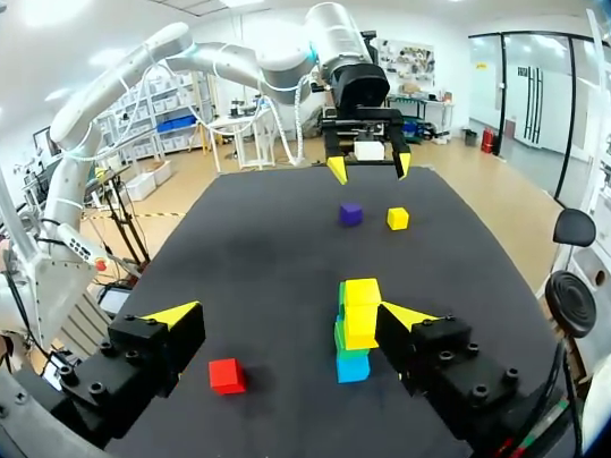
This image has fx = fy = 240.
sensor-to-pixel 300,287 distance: 33.2 centimeters
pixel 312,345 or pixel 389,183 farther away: pixel 389,183
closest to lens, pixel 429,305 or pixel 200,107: pixel 429,305
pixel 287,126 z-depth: 387.3 centimeters
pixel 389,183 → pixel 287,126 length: 371.4 centimeters
